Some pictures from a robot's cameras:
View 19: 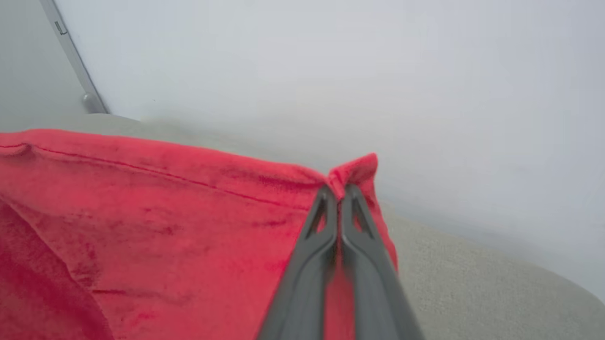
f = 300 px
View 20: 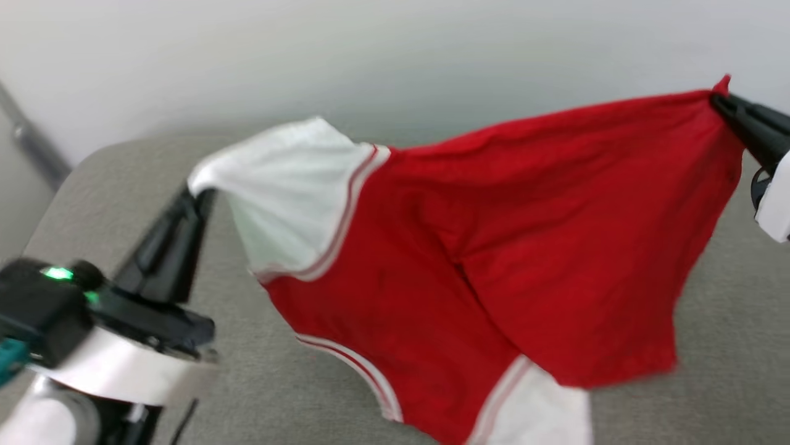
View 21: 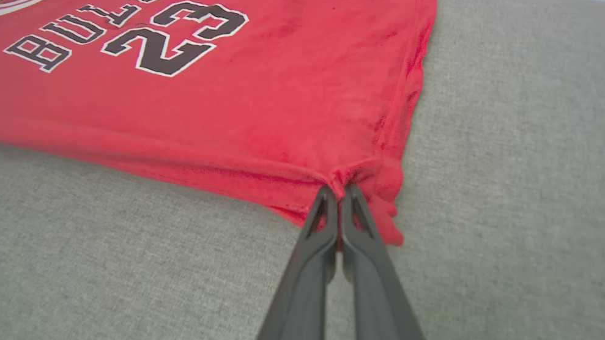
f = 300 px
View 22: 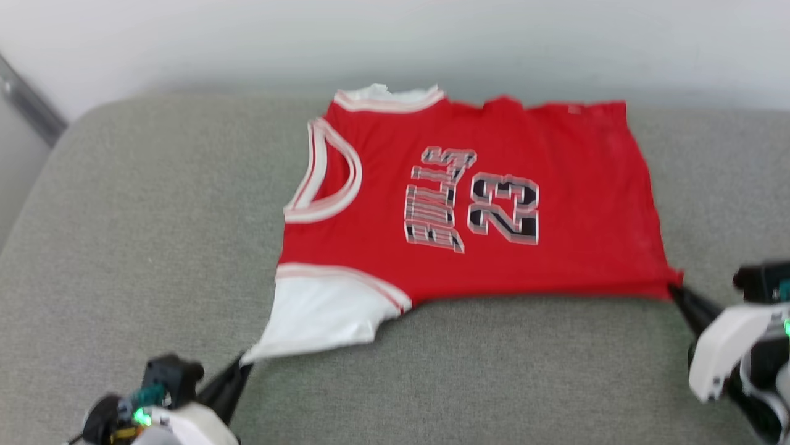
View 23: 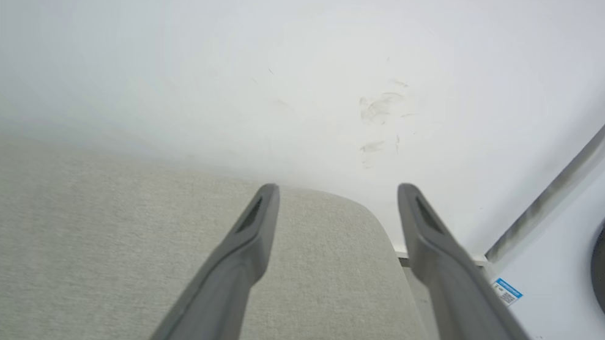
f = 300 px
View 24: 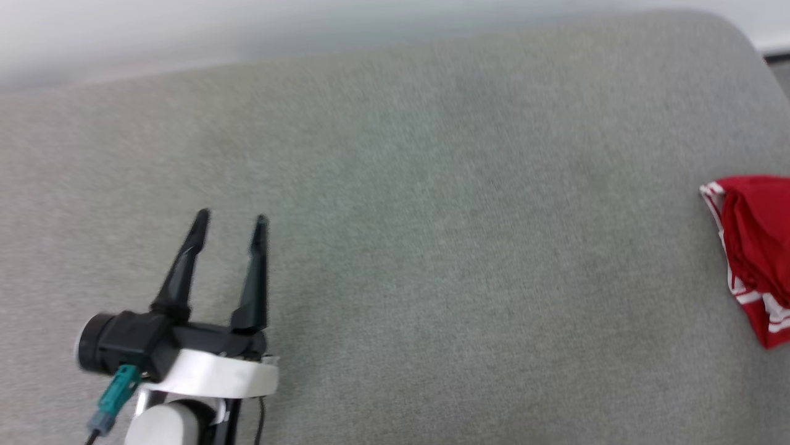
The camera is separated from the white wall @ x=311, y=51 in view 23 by 50.1 cm.
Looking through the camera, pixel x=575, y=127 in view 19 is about 40.9 cm away.
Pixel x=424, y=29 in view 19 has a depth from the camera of 44.8 cm.
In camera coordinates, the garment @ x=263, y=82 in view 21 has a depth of 19.9 cm.
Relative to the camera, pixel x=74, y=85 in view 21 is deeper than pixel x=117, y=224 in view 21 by 5.5 cm.
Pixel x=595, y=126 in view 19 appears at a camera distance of 39.4 cm.
